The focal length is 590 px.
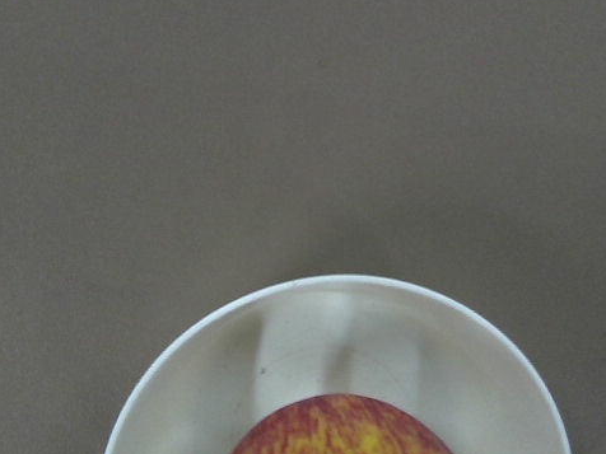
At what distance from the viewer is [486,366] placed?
17.3cm

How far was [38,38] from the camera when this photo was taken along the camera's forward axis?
0.583ft

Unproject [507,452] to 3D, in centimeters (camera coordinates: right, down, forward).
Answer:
(6.0, 6.6, 17.4)

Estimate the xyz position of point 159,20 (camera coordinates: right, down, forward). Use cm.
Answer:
(-4.3, -6.3, 17.9)

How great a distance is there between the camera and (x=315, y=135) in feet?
0.60

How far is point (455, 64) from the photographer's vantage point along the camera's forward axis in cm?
18.5

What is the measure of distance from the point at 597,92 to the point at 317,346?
0.393 ft

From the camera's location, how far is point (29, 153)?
0.18m

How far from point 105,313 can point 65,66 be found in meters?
0.08

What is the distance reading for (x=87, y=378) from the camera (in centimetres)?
18.5

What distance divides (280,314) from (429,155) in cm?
6.8

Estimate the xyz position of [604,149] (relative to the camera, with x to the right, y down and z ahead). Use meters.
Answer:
(0.096, -0.025, 0.189)

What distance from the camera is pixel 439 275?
0.618ft

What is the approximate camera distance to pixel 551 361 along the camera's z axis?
19.2cm

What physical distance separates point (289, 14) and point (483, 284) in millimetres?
104

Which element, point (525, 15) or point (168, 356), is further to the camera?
point (525, 15)

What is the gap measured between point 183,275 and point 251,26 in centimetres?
8.0

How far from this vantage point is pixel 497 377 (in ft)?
0.57

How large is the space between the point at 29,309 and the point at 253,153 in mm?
84
